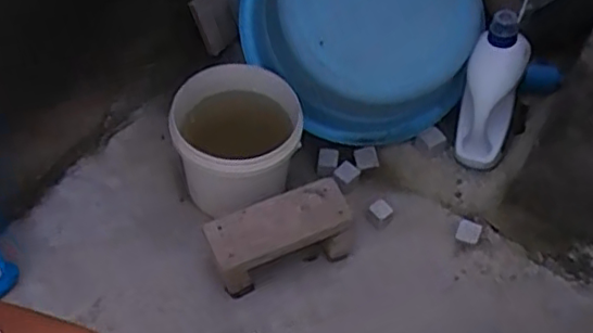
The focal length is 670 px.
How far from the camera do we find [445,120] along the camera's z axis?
4.961ft

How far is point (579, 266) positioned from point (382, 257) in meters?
0.396

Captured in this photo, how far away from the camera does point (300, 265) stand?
1.393 meters

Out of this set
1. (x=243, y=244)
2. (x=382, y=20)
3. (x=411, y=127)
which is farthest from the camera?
(x=411, y=127)

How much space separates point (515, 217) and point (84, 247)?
896 millimetres

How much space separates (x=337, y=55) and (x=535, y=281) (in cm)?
61.9

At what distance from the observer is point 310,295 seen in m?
1.361

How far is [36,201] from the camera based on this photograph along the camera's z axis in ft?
4.595

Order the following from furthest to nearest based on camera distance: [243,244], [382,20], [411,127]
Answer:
[411,127] → [382,20] → [243,244]

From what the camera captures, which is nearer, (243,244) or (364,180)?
(243,244)

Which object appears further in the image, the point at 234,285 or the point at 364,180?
the point at 364,180

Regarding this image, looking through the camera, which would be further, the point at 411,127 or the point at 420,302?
the point at 411,127

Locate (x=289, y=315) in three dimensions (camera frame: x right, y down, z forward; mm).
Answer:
(-14, 297, 1342)

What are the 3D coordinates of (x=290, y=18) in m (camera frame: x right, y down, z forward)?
(-0.012, -0.296, 1.342)

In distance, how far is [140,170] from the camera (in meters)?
1.513

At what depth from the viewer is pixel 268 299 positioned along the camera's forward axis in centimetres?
135.4

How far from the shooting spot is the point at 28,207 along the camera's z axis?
4.558ft

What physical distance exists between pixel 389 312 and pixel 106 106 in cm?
76.7

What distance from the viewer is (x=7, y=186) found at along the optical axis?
4.679 ft

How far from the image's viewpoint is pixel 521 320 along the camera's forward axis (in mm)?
1360

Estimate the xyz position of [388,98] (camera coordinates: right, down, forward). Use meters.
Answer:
(0.193, -0.144, 1.409)

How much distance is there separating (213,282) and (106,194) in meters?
0.317

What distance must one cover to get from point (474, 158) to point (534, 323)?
14.28 inches
